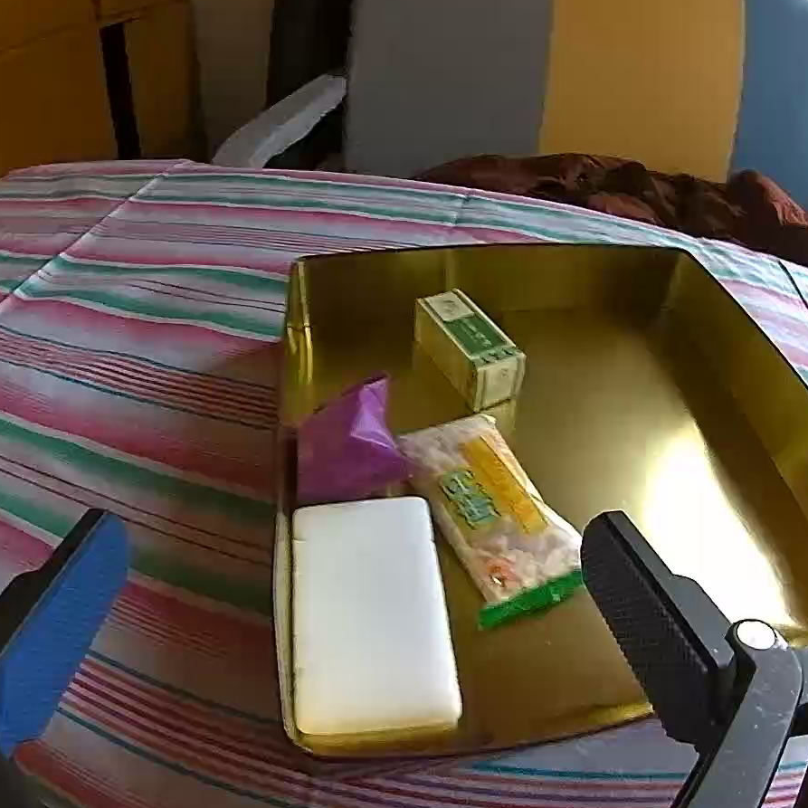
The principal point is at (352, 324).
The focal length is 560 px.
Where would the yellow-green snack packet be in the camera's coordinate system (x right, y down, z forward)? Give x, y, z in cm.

(5.7, 6.7, 21.6)

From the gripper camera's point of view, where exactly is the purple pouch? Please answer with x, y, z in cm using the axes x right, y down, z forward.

(0.0, 3.9, 24.0)

